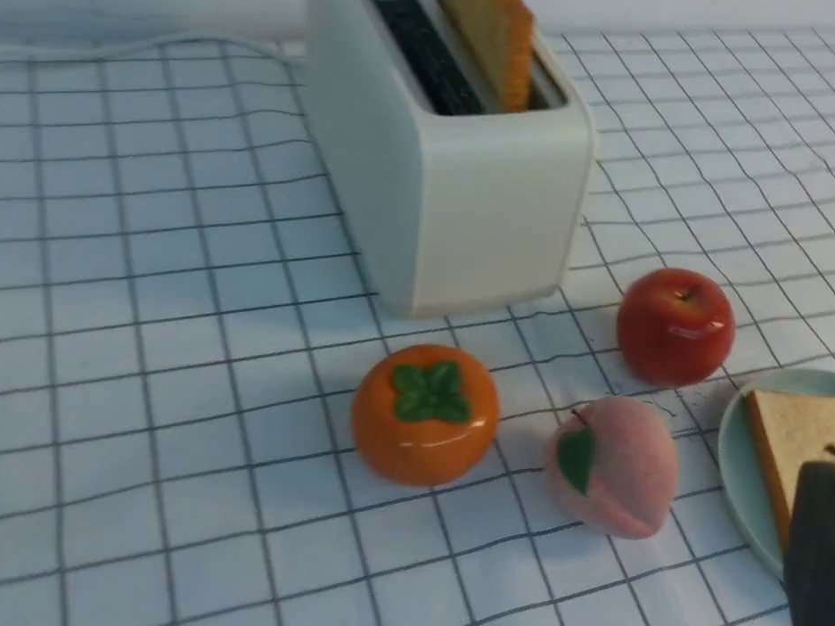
Q1. The peach at (613,457): how wide?
A1. 8 cm.

Q2. At what distance from the camera does the slice at (799,424) appear?
A2. 54 cm.

